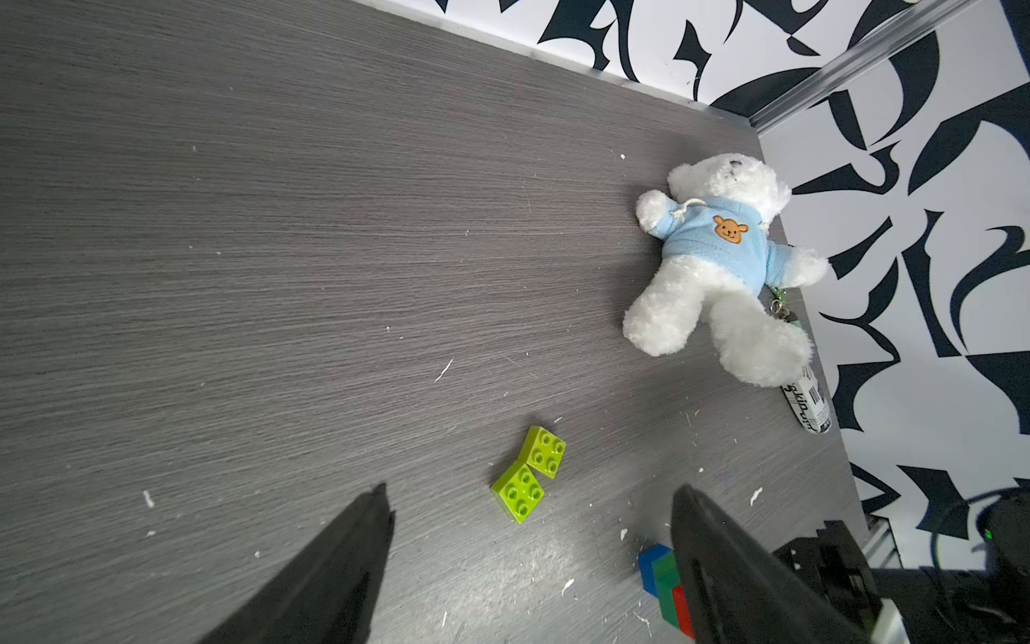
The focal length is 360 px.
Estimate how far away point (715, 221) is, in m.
0.421
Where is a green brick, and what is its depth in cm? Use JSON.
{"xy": [541, 452], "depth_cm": 31.6}
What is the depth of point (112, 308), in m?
0.220
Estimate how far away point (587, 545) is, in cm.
34.2
